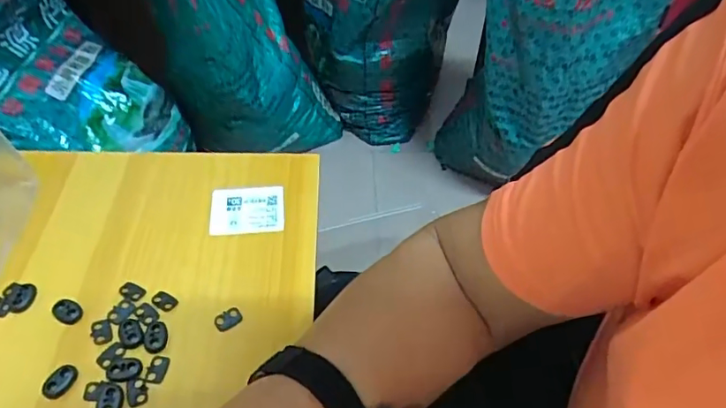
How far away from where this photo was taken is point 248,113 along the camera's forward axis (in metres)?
0.989

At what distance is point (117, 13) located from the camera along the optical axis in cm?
114.7

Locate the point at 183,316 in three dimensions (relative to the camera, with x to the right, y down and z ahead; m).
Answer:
(-0.128, 0.080, 0.380)

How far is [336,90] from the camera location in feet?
3.878

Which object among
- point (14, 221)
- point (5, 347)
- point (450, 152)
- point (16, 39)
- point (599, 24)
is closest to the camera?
point (5, 347)

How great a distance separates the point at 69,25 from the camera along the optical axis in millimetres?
987

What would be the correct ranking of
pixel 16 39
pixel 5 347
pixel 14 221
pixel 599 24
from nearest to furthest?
pixel 5 347 < pixel 14 221 < pixel 599 24 < pixel 16 39

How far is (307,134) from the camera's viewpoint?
45.27 inches

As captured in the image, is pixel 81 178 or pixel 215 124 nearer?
pixel 81 178

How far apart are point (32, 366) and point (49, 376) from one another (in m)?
0.016

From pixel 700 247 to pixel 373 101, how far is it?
1.023m

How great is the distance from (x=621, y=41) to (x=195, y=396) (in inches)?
30.83

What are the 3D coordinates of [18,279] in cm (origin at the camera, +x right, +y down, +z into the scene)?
(-25.0, 5.5, 38.9)

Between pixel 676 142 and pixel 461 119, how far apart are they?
90.2 centimetres

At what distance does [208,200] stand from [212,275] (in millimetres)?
76

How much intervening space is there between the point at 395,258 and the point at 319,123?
0.870 meters

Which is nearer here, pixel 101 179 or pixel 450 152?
pixel 101 179

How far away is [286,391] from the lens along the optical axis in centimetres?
25.2

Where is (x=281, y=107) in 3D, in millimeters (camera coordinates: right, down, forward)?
(-162, -192, 1062)

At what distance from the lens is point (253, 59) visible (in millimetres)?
961

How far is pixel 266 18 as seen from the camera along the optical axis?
1.022m

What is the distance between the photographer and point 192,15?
76.5 centimetres

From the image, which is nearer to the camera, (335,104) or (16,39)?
(16,39)
